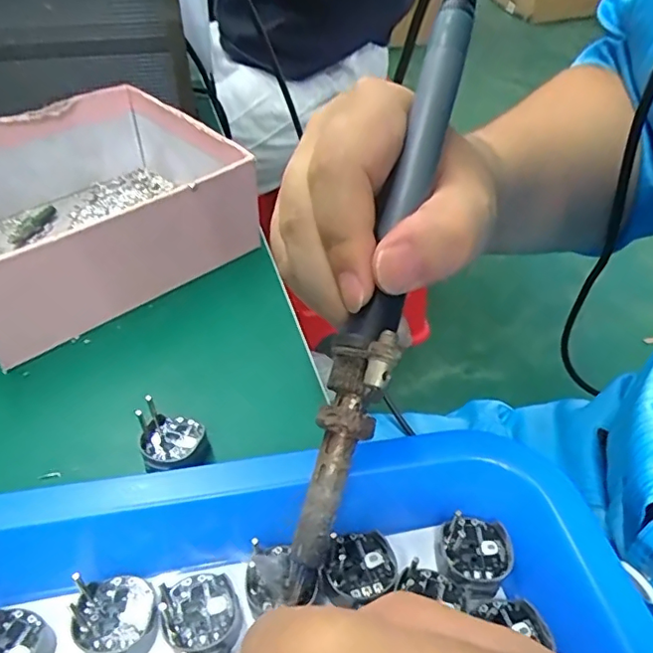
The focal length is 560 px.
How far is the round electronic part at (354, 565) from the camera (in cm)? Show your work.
Opposite edges: (321, 571), (397, 571)
Physical size ≈ 2.7 cm
Size in pixels = 397 − 321 = 76 px
Depth = focal length × physical size ÷ size in pixels = 560 × 2.7 ÷ 76 = 19.9 cm
